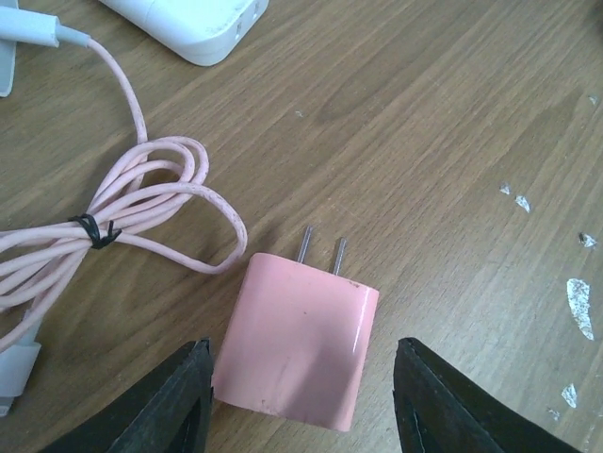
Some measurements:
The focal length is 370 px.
After a quarter turn clockwise of the image, which of the pink plug or the white square adapter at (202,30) lies closer to the right edge?
the white square adapter
Scanning this photo from top to bottom, which of the pink plug or the white square adapter do you reach last?
the pink plug
